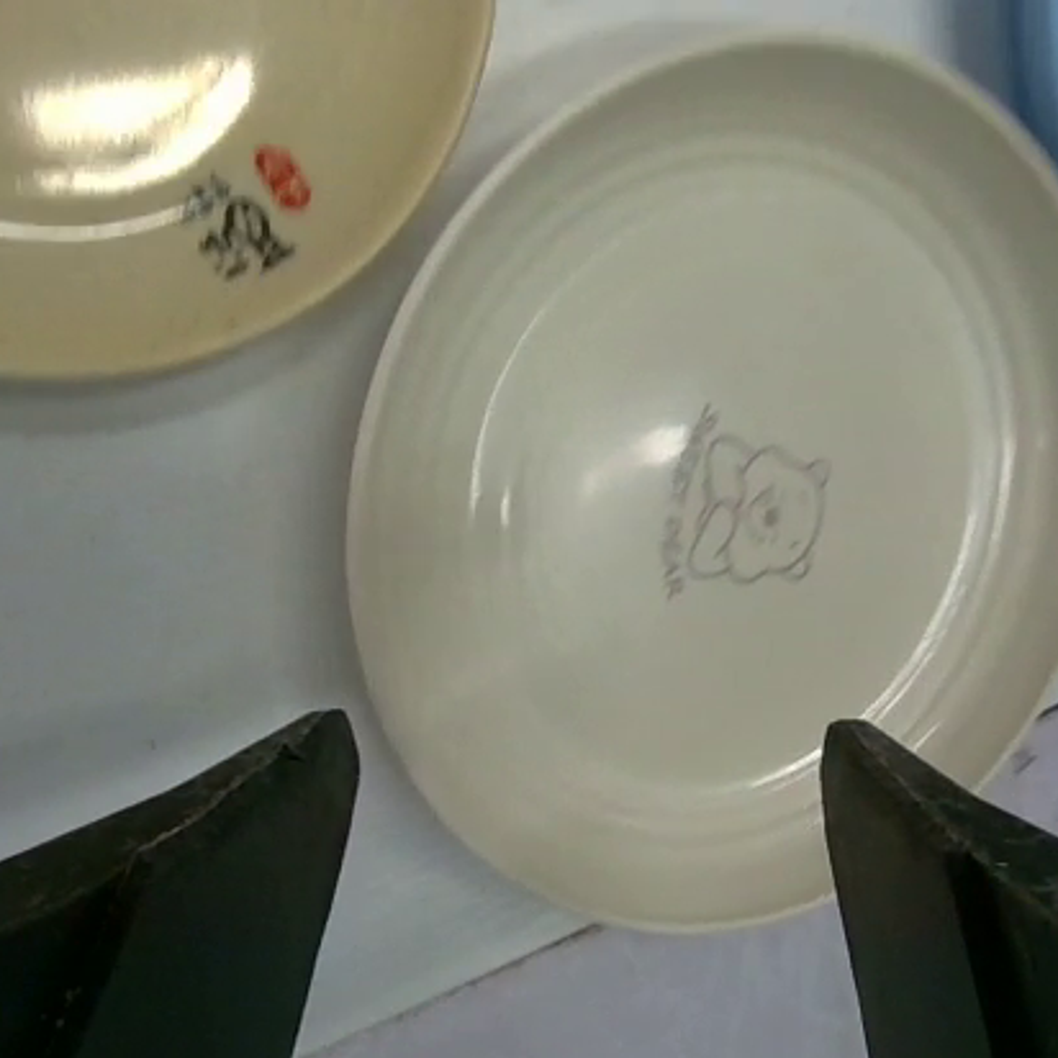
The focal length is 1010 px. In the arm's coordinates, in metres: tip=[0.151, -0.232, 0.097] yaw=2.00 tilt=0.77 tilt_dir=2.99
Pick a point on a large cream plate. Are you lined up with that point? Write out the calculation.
Large cream plate: pixel (730, 502)
Going straight down, the gripper lands at: (430, 623)
Offset right in the image ≈ 0.074 m
Offset up in the image ≈ 0.021 m
Image right, in the arm's axes = (cos(yaw), sin(yaw)) = (cos(2.00), sin(2.00)) = (-0.416, 0.909)
Image up, in the arm's axes = (-sin(yaw), cos(yaw)) = (-0.909, -0.416)
Move = offset right · image right + offset up · image up = 0.074 · (-0.416, 0.909) + 0.021 · (-0.909, -0.416) = (-0.050, 0.059) m
Target = tip + move = (0.151, -0.232) + (-0.050, 0.059) = (0.101, -0.173) m
Distance to move = √((-0.050)² + 0.059²) = 0.077 m
Lined up (within 0.02 m)? 0.077 ≥ 0.02, so no
